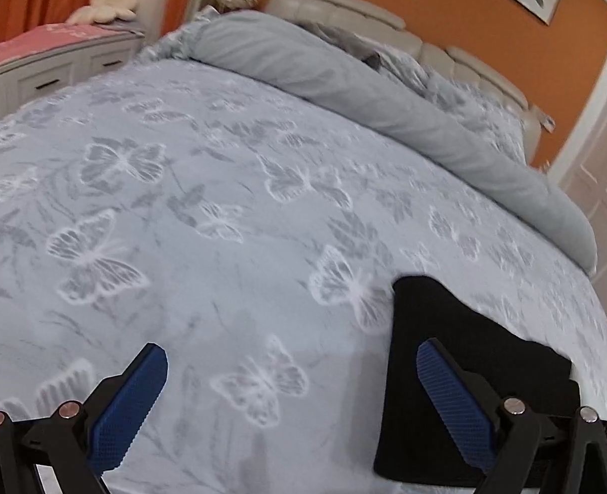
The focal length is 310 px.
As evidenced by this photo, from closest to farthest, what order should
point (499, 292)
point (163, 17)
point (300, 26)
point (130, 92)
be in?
point (499, 292) → point (130, 92) → point (300, 26) → point (163, 17)

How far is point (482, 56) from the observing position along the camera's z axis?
1451 millimetres

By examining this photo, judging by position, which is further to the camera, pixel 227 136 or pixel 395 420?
pixel 227 136

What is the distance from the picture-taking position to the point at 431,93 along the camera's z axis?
1120mm

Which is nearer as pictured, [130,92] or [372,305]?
[372,305]

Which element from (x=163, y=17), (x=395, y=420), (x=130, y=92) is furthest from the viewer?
(x=163, y=17)

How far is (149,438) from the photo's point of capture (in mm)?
159

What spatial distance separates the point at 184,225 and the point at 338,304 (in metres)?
0.183

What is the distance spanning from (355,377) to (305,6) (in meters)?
1.858

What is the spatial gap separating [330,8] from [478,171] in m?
1.313

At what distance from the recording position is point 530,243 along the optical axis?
28.26 inches

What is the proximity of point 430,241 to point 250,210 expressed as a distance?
294 mm

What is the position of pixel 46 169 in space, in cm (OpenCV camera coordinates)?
(-33.4, -10.4, 29.0)

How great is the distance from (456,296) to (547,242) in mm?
757

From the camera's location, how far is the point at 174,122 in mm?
480

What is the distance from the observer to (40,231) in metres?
0.231

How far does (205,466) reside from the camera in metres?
0.161

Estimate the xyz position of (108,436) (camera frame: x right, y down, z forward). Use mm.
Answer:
(-53, 52, 60)

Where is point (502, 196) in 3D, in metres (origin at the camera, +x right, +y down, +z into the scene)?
(0.625, -0.159, 0.812)

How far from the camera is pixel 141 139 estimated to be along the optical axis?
409mm

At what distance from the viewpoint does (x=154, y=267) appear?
0.862ft

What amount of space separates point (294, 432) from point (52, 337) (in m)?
0.204

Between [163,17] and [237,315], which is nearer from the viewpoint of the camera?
[237,315]
